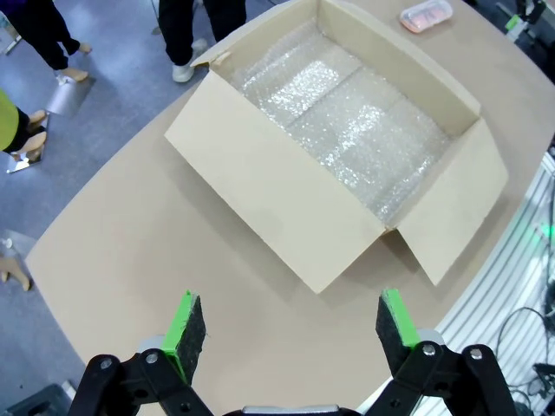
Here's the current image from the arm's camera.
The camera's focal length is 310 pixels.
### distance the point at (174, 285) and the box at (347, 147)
353 millimeters.

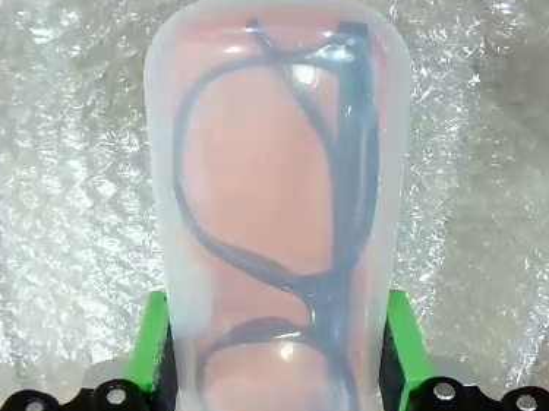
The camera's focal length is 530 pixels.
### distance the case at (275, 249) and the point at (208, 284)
19 millimeters.

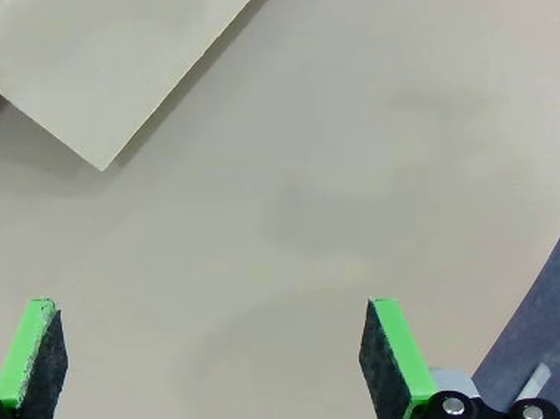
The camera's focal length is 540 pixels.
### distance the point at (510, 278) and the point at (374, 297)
134 millimeters.

